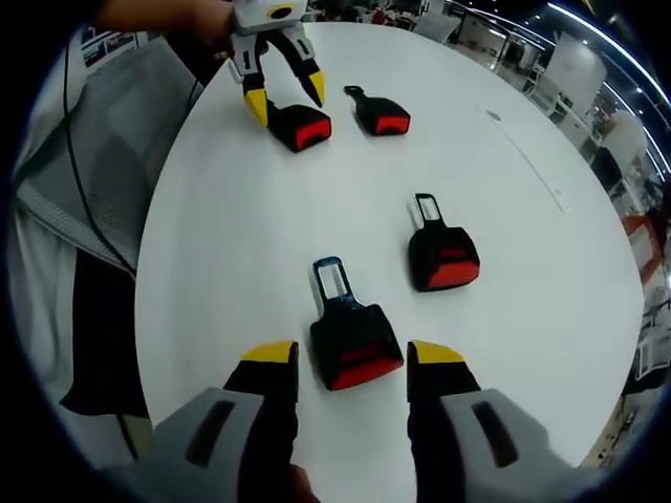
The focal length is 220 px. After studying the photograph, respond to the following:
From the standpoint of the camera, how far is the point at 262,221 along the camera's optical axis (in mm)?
185

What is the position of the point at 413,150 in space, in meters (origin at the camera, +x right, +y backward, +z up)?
(0.088, -0.246, 0.124)

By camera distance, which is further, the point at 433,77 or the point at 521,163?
the point at 433,77

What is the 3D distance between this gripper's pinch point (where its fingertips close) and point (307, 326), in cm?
3.8

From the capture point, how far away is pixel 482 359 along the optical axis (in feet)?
0.459

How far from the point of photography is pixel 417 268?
15.7cm

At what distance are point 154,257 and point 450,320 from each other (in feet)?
0.892

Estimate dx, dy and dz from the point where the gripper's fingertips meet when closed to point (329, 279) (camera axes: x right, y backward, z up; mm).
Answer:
(-13, -40, 41)

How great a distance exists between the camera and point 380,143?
24.6 cm

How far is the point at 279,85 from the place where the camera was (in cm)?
32.3

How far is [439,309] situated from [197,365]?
7.57 inches

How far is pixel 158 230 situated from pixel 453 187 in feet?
1.063

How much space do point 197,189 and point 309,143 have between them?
0.134 meters

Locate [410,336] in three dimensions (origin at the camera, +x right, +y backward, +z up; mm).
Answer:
(50, -149, -63)

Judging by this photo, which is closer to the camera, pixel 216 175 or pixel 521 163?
pixel 216 175

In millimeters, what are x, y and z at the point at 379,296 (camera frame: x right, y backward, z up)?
(27, -162, -33)

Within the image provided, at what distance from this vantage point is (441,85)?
0.399m

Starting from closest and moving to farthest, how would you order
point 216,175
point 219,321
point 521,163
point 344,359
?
point 344,359, point 219,321, point 216,175, point 521,163

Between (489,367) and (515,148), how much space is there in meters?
0.403

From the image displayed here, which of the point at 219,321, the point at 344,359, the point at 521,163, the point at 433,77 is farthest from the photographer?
the point at 433,77

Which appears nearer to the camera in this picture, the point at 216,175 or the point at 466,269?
the point at 466,269

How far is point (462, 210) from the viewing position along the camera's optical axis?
0.208 metres

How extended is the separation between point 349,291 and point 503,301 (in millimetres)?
146

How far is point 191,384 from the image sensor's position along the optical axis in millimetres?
117

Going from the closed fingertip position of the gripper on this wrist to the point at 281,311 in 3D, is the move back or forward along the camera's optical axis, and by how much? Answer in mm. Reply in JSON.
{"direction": "forward", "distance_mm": 26}

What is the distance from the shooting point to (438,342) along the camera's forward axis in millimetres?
147

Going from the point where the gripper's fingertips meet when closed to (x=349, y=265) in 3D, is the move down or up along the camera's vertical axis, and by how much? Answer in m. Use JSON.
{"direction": "up", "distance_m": 0.050}
